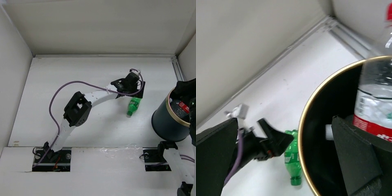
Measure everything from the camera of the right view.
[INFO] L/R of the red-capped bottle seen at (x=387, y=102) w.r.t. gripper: Right.
